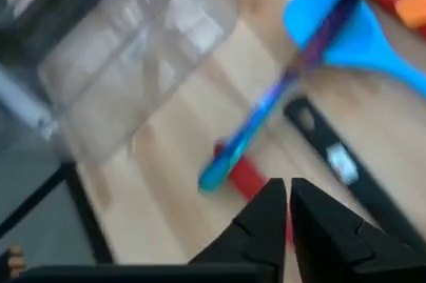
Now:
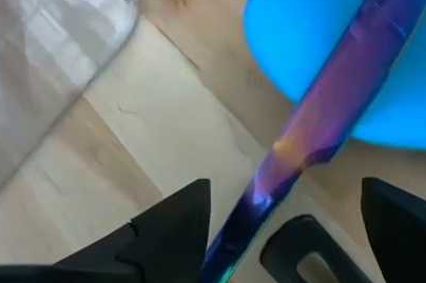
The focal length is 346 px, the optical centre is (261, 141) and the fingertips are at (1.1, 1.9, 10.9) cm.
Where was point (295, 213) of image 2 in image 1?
[300, 97]
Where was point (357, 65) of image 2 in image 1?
[323, 28]
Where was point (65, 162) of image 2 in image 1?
[199, 84]
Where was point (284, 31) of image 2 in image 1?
[299, 18]
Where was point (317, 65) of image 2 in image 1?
[311, 31]
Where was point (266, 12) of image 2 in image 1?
[292, 10]
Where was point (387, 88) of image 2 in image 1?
[338, 39]
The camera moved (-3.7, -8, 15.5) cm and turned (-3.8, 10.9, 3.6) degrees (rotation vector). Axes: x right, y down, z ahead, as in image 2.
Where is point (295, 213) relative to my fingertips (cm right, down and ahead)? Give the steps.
Match in image 1: (300, 97)
Lens distortion: small
Without the rotation = (300, 97) rotated by (3.8, -10.9, -3.6) degrees = (230, 73)
Shift in y = 73 - 213 = -140 px
Pixels from centre = 73 - 141 = -68 px
Depth = (focal length * move down - pixels from centre * move ahead) / shift = (346 * (-8) - (-68) * 15.5) / (-140) = (-2768 - (-1054)) / (-140) = -1714 / (-140) = 12.2 cm
Right of the camera = (x - centre x) * depth / focal length = (295 - 261) * 12.2 / 346 = 1.2 cm
Down from the camera = (y - centre y) * depth / focal length = (213 - 141) * 12.2 / 346 = 2.5 cm
From the fingertips = (right, down, depth) - fingertips = (1.2, 2.5, 12.2) - (1.1, 1.9, 10.9) = (0.1, 0.6, 1.3) cm
Would the fingertips close on that exact spot? maybe
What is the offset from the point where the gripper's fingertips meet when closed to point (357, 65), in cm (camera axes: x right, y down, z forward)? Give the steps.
Match in image 1: (323, 28)
Lens distortion: small
Without the rotation = (323, 28) rotated by (3.8, -10.9, -3.6) degrees = (249, 2)
Shift in x = 249 - 357 = -108 px
Pixels from centre = 249 - 261 = -12 px
Depth = (focal length * move right - pixels from centre * move ahead) / shift = (346 * (-3.7) - (-12) * 15.5) / (-108) = (-1280.2 - (-186)) / (-108) = -1094.2 / (-108) = 10.1 cm
Right of the camera = (x - centre x) * depth / focal length = (357 - 261) * 10.1 / 346 = 2.8 cm
Down from the camera = (y - centre y) * depth / focal length = (65 - 141) * 10.1 / 346 = -2.2 cm
From the fingertips = (right, down, depth) - fingertips = (2.8, -2.2, 10.1) - (1.1, 1.9, 10.9) = (1.7, -4.1, -0.8) cm
Would the fingertips close on that exact spot? no
